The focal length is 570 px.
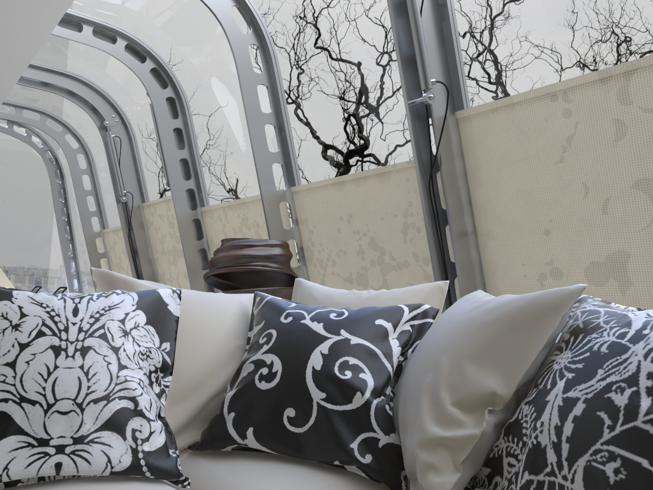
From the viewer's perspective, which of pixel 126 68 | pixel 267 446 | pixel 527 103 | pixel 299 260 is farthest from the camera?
pixel 126 68

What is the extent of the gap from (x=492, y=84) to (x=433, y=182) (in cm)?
58

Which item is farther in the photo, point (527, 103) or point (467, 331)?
point (527, 103)

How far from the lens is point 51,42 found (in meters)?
5.45

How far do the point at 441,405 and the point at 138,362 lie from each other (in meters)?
0.72

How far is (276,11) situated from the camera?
13.2 feet

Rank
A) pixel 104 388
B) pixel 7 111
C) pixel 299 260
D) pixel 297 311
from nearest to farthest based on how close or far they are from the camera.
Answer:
pixel 104 388 → pixel 297 311 → pixel 299 260 → pixel 7 111

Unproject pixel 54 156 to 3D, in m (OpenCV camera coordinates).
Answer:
(-4.28, -1.39, 8.90)

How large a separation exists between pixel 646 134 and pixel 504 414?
168 centimetres

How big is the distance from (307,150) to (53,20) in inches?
84.9

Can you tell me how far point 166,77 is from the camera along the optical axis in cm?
539

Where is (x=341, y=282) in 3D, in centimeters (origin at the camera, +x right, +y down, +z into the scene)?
(11, 27, 406)

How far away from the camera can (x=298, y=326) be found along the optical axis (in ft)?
5.08

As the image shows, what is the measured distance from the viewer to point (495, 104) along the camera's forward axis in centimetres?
282

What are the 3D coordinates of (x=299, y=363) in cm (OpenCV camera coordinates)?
(-7, 30, 146)

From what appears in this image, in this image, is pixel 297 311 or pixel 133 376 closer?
pixel 133 376

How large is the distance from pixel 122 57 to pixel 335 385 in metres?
4.65

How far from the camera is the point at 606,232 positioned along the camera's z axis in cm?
254

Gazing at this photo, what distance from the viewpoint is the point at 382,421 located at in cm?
137

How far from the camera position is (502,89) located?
2863mm

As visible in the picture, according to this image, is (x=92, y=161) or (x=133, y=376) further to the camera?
(x=92, y=161)

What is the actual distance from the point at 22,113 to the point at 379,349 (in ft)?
24.5

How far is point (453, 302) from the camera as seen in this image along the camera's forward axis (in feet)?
10.2
